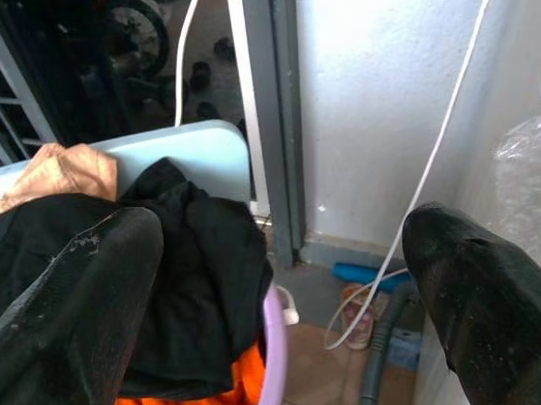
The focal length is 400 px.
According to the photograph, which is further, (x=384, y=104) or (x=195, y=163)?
(x=384, y=104)

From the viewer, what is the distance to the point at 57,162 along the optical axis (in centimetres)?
38.2

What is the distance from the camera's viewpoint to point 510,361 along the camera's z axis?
0.205 feet

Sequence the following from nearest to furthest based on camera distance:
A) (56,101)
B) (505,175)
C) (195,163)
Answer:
(505,175), (195,163), (56,101)

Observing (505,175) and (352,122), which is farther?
(352,122)

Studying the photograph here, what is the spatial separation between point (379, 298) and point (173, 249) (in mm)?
761

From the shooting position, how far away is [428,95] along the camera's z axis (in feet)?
2.40

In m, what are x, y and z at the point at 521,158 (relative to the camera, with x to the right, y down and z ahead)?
(0.113, -0.020, 0.177)

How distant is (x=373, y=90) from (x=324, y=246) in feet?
1.44

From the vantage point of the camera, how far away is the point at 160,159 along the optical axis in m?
0.42

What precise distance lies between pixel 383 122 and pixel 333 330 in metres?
0.50

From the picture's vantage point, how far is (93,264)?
6.7cm

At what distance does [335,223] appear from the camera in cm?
101.8

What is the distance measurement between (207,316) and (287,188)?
63.9 centimetres

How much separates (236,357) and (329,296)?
0.74 meters

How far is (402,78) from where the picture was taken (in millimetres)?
731

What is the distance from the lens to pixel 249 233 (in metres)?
0.36

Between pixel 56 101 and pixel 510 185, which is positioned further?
pixel 56 101

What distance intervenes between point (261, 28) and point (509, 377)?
28.28 inches

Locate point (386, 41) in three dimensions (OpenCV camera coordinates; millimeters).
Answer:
(206, -286, 699)

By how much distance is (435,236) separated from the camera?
0.09 m

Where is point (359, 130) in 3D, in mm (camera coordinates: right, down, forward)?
(187, -151, 827)

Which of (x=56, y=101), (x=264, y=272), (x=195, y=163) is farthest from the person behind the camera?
(x=56, y=101)
